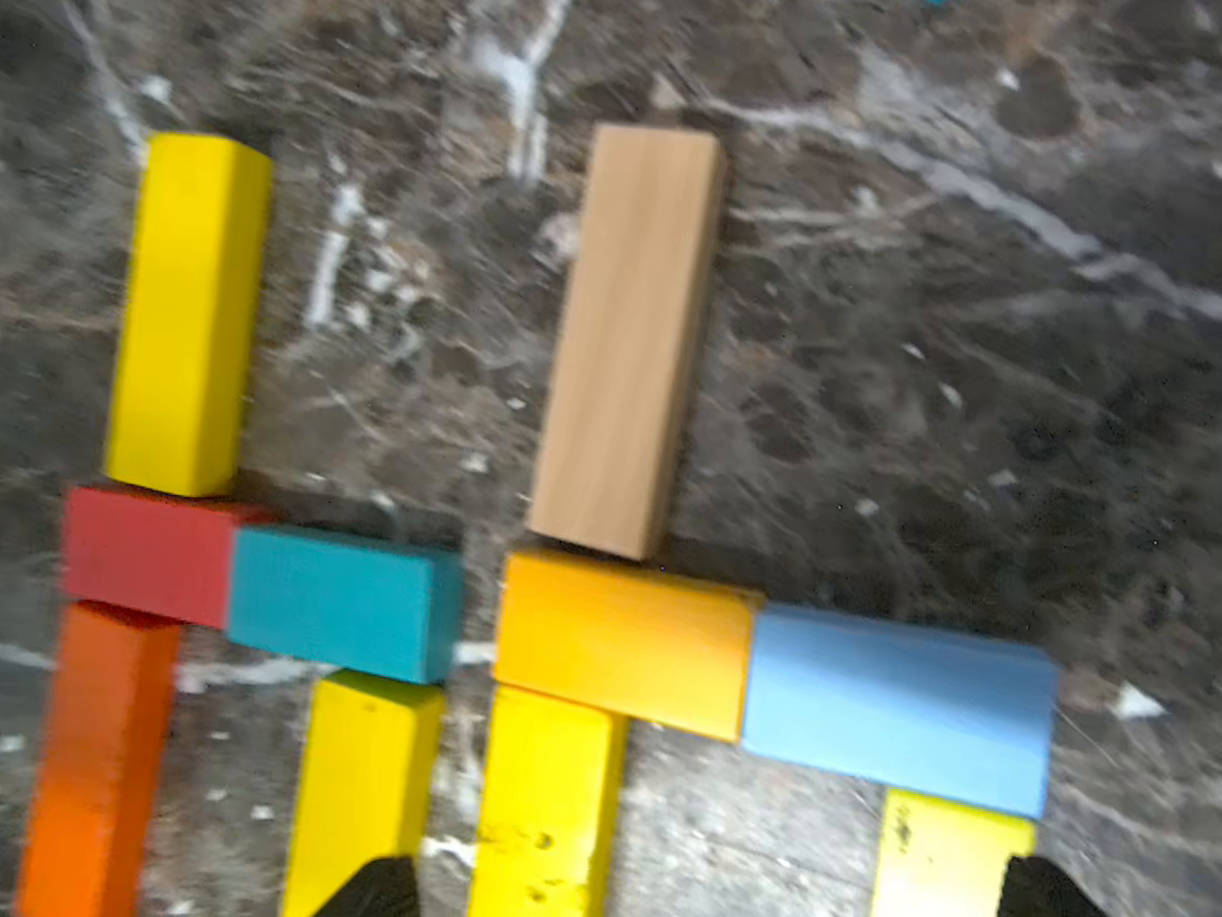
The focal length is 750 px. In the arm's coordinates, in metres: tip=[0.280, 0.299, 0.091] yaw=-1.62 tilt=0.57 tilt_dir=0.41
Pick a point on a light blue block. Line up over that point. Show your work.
Light blue block: at (915, 708)
Spot straight below the gripper: (790, 727)
Error right in the image ≈ 0.025 m
Error up in the image ≈ 0.005 m
Image right, in the arm's axes = (cos(yaw), sin(yaw)) = (cos(-1.62), sin(-1.62)) = (-0.049, -0.999)
Image up, in the arm's axes = (-sin(yaw), cos(yaw)) = (0.999, -0.049)
Move = error right × image right + error up × image up = 0.025 × (-0.049, -0.999) + 0.005 × (0.999, -0.049) = (0.004, -0.025) m
Target = tip + move = (0.280, 0.299) + (0.004, -0.025) = (0.284, 0.274) m
Length of the move = √(0.004² + (-0.025)²) = 0.025 m
Lined up before moving (within 0.02 m)? 0.025 ≥ 0.02, so no
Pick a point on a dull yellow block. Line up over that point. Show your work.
Dull yellow block: at (374, 718)
Spot straight below the gripper: (790, 727)
Error right in the image ≈ -0.105 m
Error up in the image ≈ -0.007 m
Image right, in the arm's axes = (cos(yaw), sin(yaw)) = (cos(-1.62), sin(-1.62)) = (-0.049, -0.999)
Image up, in the arm's axes = (-sin(yaw), cos(yaw)) = (0.999, -0.049)
Move = error right × image right + error up × image up = -0.105 × (-0.049, -0.999) + (-0.007) × (0.999, -0.049) = (-0.002, 0.105) m
Target = tip + move = (0.280, 0.299) + (-0.002, 0.105) = (0.278, 0.404) m
Length of the move = √((-0.002)² + 0.105²) = 0.105 m
Lined up before moving (within 0.02 m)? 0.105 ≥ 0.02, so no
